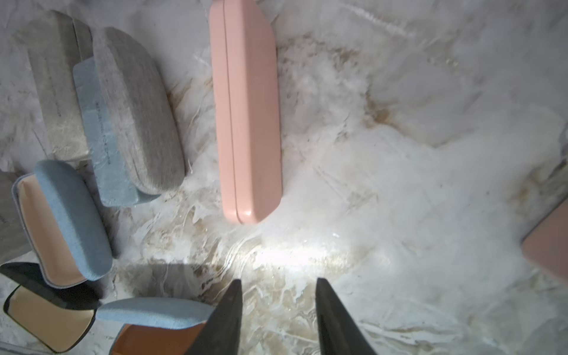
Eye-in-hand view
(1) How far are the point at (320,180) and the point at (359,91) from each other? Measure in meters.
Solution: 0.086 m
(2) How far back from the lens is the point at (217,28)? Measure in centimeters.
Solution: 14.4 cm
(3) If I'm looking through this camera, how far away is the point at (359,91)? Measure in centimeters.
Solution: 18.4 cm
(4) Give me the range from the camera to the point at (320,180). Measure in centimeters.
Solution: 20.4 cm
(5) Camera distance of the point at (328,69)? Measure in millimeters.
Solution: 188 mm
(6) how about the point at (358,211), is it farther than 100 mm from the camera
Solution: yep
